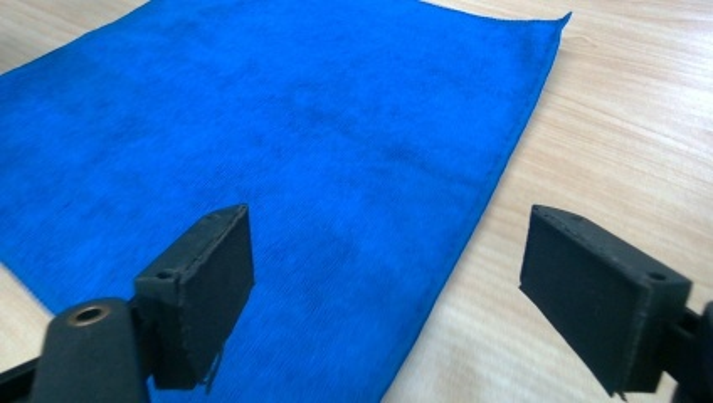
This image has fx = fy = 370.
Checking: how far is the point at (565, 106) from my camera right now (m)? 0.213m
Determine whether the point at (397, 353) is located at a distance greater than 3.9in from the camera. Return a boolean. true
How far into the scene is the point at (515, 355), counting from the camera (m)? 0.138m
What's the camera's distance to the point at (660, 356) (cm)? 6.3cm
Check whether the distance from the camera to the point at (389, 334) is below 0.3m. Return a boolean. true
